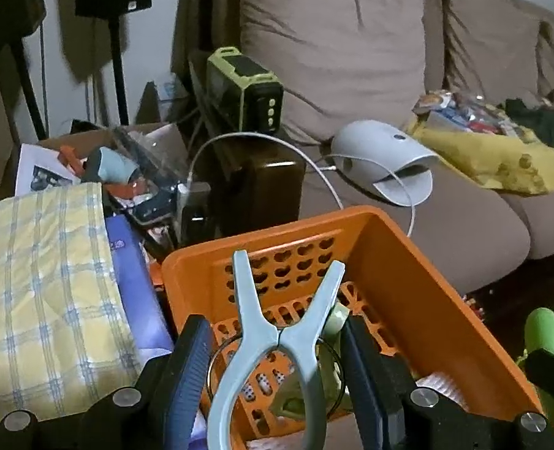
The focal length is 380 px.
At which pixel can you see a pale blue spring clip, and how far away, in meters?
(271, 374), 0.330 meters

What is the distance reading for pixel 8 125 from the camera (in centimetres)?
79.6

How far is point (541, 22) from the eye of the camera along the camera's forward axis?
1091 millimetres

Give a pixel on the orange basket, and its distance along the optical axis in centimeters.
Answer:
[339,221], 38.9 centimeters

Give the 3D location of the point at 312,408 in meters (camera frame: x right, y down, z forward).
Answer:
(0.010, 0.052, 0.099)

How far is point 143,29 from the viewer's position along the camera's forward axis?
0.913 m

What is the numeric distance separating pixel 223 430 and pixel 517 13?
154.9 cm

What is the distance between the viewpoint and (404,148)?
2.141ft

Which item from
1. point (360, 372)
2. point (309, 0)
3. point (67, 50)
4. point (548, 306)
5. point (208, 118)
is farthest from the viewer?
point (548, 306)

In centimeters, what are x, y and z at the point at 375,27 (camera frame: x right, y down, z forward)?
(24.9, -49.6, 83.5)

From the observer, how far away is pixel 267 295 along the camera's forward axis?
397mm

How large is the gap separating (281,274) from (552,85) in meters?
1.494

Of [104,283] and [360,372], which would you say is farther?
[104,283]

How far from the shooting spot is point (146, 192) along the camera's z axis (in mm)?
624

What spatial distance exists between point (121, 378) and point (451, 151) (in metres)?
0.835

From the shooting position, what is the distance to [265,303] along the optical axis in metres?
0.398

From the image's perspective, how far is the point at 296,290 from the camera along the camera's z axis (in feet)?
1.344

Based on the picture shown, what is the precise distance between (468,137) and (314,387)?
0.853m

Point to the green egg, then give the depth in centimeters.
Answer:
[544, 331], 16.6 centimeters

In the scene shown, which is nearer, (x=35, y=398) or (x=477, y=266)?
(x=35, y=398)
